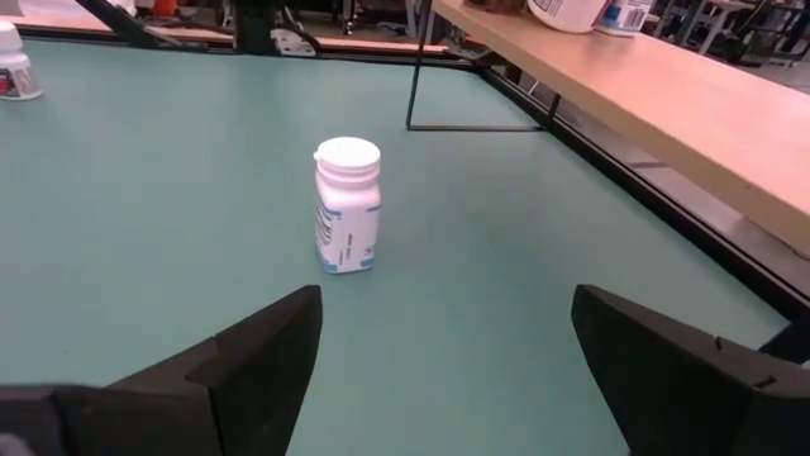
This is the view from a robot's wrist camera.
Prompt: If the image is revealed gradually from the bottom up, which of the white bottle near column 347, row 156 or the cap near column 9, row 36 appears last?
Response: the cap

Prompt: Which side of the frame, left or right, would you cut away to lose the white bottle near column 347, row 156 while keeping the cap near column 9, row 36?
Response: right

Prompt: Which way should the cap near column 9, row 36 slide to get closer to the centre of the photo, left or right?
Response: right

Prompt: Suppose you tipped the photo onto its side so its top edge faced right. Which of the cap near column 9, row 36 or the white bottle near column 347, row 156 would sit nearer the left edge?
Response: the white bottle

